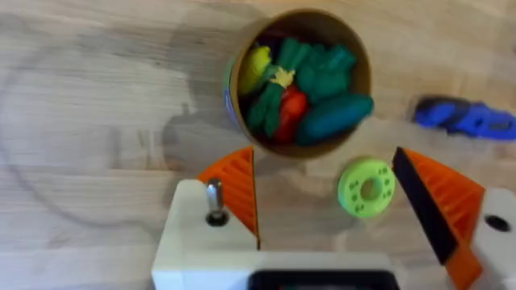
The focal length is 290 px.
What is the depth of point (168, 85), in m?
0.316
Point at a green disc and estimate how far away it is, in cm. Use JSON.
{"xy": [366, 185], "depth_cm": 43.2}
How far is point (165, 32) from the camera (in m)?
0.304
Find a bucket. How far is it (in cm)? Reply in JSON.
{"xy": [312, 24], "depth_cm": 27.1}
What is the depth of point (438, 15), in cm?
41.7
